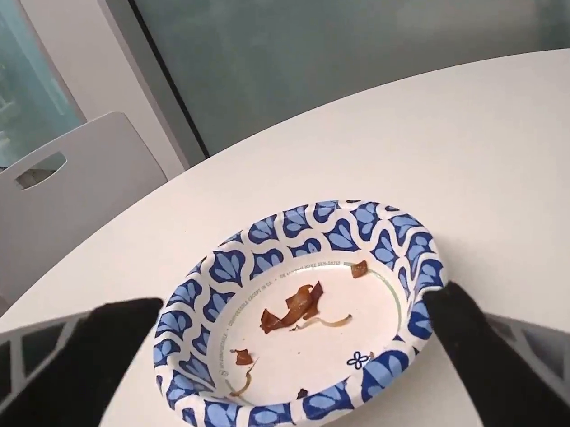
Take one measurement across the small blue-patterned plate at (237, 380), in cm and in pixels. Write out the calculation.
Actual span ≈ 17.1 cm
Edge pixels: (159, 387), (436, 249)
Apparent span = sqrt((436 - 159)^2 + (387 - 249)^2) = 309 px
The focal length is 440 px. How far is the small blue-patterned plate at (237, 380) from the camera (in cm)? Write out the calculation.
Distance from the camera = focal length * actual span / apparent span = 440 * 17.1 / 309 = 24.3 cm
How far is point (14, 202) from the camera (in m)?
0.875
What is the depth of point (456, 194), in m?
0.351
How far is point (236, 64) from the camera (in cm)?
101.5
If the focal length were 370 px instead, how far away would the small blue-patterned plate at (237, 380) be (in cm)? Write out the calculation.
Distance from the camera = focal length * actual span / apparent span = 370 * 17.1 / 309 = 20.5 cm
